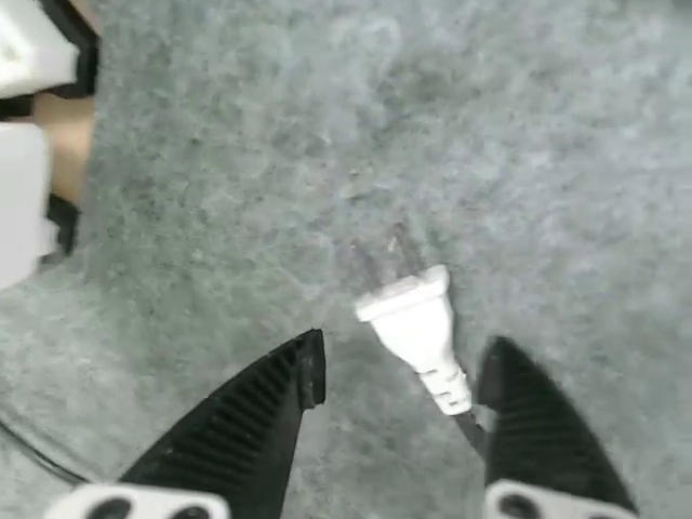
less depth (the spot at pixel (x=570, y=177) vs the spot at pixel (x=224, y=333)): The spot at pixel (x=570, y=177).
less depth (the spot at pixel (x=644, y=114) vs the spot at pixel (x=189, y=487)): The spot at pixel (x=189, y=487).
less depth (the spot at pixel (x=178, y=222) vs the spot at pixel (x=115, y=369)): The spot at pixel (x=178, y=222).
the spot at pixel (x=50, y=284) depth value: 6.4 inches.
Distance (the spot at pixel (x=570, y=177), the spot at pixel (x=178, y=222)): 4.2 inches.
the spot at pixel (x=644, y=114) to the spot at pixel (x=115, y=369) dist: 6.8 inches.
